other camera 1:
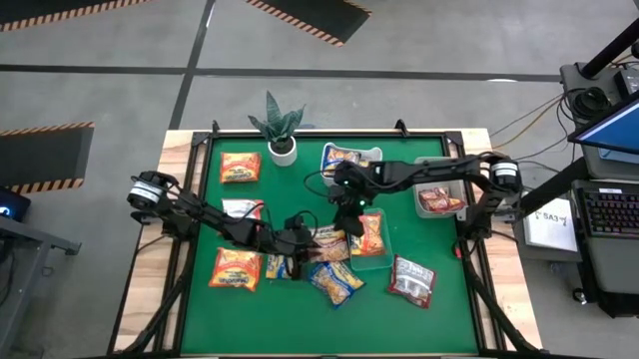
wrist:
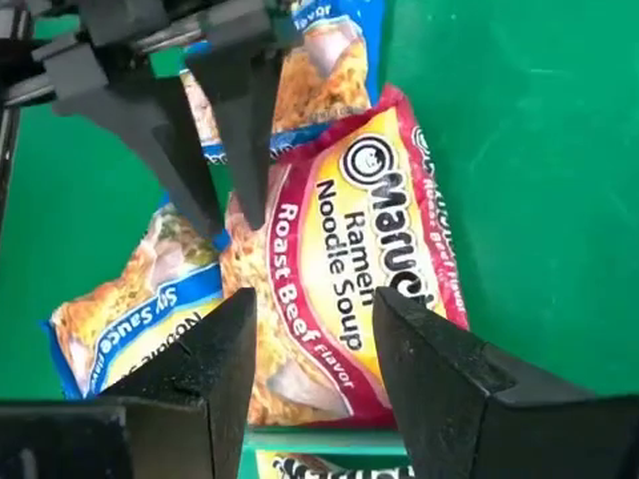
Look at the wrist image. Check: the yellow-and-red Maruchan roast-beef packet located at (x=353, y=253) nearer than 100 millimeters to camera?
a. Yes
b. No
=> b
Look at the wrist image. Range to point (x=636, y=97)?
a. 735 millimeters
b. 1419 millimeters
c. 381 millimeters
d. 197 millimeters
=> d
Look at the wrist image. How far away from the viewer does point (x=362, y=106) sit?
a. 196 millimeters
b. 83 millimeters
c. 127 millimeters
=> a
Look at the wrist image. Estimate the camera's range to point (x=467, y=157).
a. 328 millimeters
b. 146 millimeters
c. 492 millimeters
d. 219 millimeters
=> d
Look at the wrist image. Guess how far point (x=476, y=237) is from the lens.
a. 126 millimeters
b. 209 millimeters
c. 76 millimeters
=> b
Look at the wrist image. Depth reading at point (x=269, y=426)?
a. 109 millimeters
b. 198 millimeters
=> b
